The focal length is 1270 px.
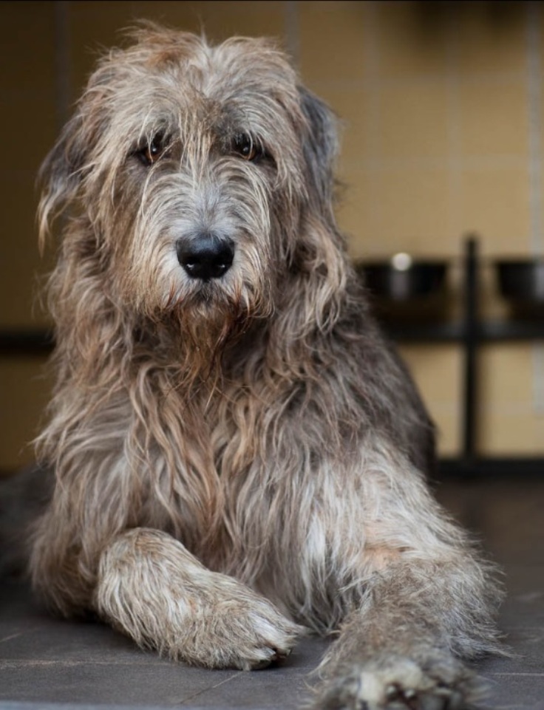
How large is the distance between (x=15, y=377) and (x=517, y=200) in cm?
331

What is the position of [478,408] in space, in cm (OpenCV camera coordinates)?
(128, 33, 784)

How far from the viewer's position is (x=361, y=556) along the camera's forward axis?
3.18 metres

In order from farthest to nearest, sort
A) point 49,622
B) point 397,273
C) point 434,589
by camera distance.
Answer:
point 397,273, point 49,622, point 434,589

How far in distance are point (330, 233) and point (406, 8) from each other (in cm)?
461

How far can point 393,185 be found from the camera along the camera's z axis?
7770 mm

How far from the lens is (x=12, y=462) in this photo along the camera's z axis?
311 inches

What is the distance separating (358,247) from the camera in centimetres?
775

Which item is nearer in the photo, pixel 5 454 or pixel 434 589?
pixel 434 589

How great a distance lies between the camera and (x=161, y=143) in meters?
3.28

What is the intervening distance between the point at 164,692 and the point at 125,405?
3.18 ft

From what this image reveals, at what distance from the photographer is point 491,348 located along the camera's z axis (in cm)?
785

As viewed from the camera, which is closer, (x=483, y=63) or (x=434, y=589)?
(x=434, y=589)

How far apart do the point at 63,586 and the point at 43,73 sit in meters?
4.98

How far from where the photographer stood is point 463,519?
5.56m

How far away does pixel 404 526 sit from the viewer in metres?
3.21

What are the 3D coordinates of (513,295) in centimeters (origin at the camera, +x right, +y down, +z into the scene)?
(139, -34, 732)

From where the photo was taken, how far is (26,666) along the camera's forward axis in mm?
2982

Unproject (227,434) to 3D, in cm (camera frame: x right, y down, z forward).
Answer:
(-12, 21, 334)

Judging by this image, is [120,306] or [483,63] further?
[483,63]

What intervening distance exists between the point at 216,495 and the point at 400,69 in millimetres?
4975

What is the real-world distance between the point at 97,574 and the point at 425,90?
5.07 metres

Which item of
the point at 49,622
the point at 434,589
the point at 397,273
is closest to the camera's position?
the point at 434,589
